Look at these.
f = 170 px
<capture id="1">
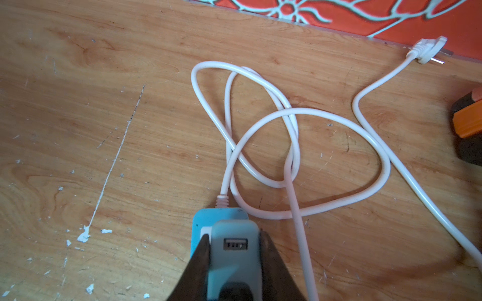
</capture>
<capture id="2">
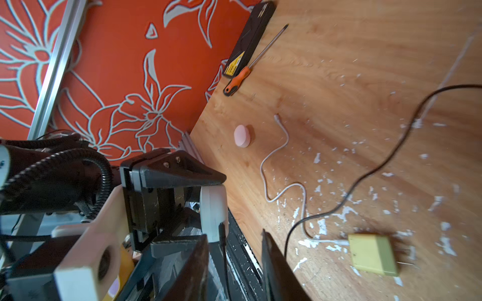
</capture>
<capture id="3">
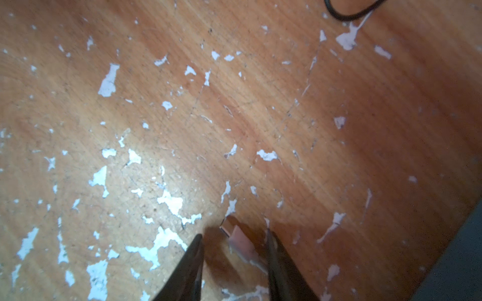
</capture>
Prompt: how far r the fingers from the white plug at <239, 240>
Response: about 0.4 cm

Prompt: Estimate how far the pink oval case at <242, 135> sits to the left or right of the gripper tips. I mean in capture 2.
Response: right 1.4 cm

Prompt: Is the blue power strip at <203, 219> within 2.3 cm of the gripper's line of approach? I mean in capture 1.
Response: nope

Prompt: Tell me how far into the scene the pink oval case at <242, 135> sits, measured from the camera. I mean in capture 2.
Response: about 44.9 cm

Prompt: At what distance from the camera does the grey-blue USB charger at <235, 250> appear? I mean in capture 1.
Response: about 8.7 cm

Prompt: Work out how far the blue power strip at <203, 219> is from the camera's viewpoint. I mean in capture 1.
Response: about 14.4 cm

